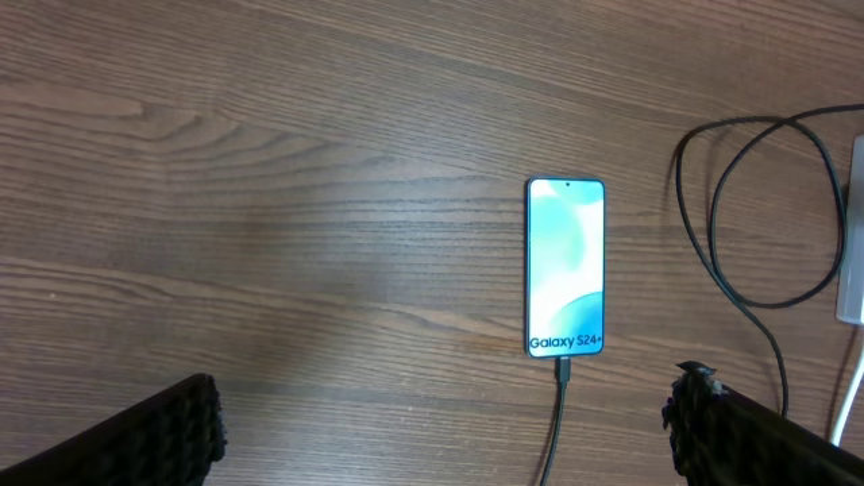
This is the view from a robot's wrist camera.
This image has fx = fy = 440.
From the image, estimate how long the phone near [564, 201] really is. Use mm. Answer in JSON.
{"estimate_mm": 157}

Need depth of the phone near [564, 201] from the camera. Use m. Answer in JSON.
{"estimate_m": 0.387}

